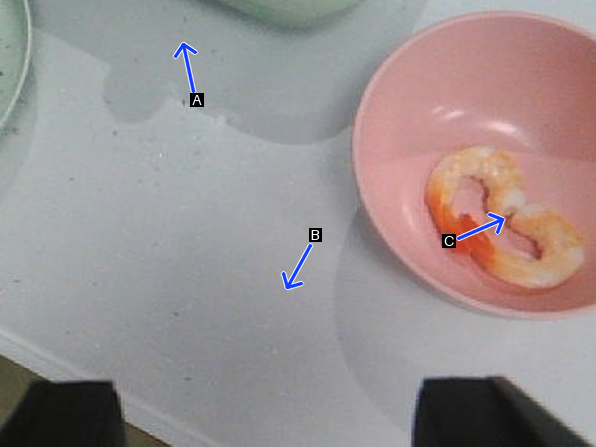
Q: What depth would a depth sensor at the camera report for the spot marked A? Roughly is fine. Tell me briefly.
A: Around 15 inches.
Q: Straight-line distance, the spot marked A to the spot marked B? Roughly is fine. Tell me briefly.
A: Roughly 5 inches.
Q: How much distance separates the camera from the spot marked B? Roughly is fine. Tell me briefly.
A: It's 14 inches away.
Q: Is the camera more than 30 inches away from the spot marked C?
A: No
